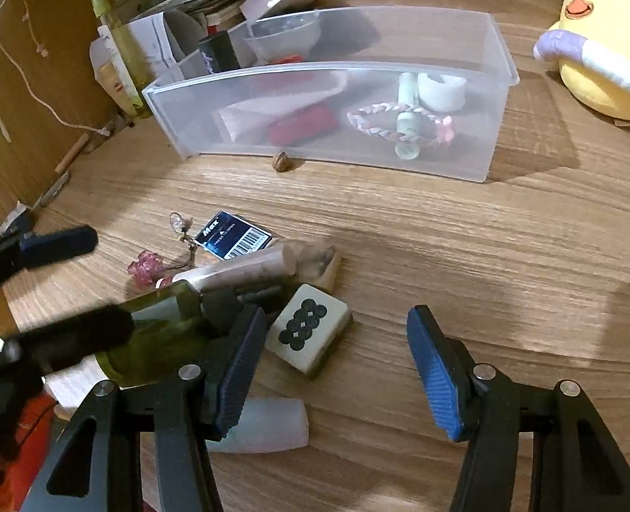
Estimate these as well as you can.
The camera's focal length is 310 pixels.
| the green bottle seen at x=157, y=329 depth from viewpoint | 0.111 m |
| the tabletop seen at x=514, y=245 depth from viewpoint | 0.137 m |
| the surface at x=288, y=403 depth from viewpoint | 0.112 m |
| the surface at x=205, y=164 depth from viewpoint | 0.242 m |
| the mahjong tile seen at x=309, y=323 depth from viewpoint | 0.125 m |
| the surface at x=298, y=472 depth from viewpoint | 0.104 m |
